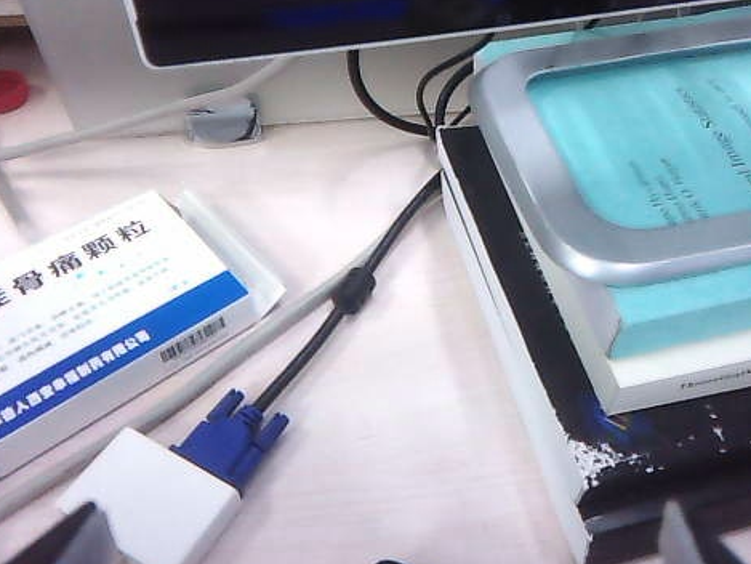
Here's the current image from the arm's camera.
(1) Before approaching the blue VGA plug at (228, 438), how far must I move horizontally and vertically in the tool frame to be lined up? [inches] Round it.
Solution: left: 3 and down: 6
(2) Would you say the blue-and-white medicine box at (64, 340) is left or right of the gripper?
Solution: left
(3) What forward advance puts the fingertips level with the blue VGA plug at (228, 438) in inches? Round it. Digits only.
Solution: 6
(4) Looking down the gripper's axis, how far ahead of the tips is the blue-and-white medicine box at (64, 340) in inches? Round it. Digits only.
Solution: 8
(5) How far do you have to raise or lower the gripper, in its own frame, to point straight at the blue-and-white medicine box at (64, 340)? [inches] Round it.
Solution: down: 5
